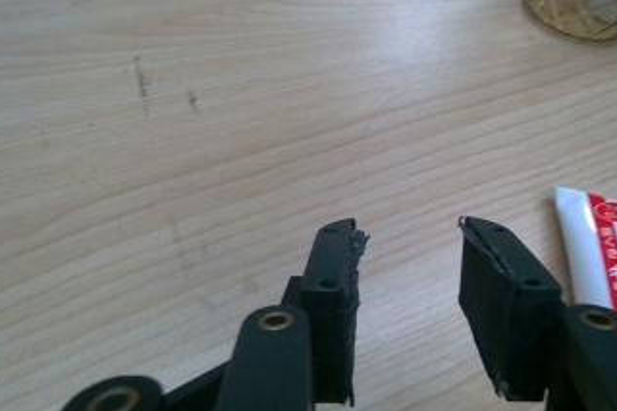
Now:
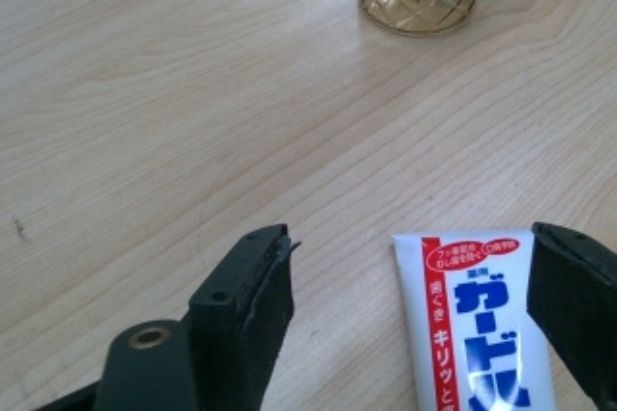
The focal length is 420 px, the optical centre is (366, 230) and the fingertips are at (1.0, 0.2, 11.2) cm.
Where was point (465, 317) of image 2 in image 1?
out of view
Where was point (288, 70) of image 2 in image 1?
[455, 38]
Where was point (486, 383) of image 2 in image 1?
out of view
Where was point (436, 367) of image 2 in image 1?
[614, 295]
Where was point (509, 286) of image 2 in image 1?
out of view
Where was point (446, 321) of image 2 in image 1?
out of view
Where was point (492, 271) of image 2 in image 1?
out of view
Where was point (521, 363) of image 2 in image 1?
out of view
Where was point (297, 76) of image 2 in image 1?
[463, 44]
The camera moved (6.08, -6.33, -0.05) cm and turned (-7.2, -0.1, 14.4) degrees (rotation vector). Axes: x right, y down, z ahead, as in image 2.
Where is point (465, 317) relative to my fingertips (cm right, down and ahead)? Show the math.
In image 1: out of view, so can't triangulate
Depth by eye ≈ 14.9 cm
Right of the camera = (x - centre x) · depth / focal length = (465 - 366) · 14.9 / 420 = 3.5 cm
Down from the camera = (y - centre y) · depth / focal length = (317 - 230) · 14.9 / 420 = 3.1 cm
From the fingertips = (right, down, depth) - fingertips = (3.5, 3.1, 14.9) - (1.0, 0.2, 11.2) = (2.5, 2.9, 3.7) cm
Is that point where the fingertips would close? no
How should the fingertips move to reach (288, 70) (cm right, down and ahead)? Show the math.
In image 1: (455, 38)
Lens distortion: small
Corrected for the turn = (455, 38) rotated by (7.2, 0.1, -14.4) degrees = (401, -48)
Shift in y = -48 - 70 = -118 px
Pixels from centre = -48 - 230 = -278 px
Depth = (focal length · move down - pixels from centre · move ahead) / shift = (420 · (-6.33) - (-278) · (-0.05)) / (-118) = (-2658.6 - 13.9) / (-118) = -2672.5 / (-118) = 22.6 cm
Right of the camera = (x - centre x) · depth / focal length = (288 - 366) · 22.6 / 420 = -4.2 cm
Down from the camera = (y - centre y) · depth / focal length = (70 - 230) · 22.6 / 420 = -8.6 cm
From the fingertips = (right, down, depth) - fingertips = (-4.2, -8.6, 22.6) - (1.0, 0.2, 11.2) = (-5.2, -8.8, 11.4) cm
Is that point where the fingertips would close? no
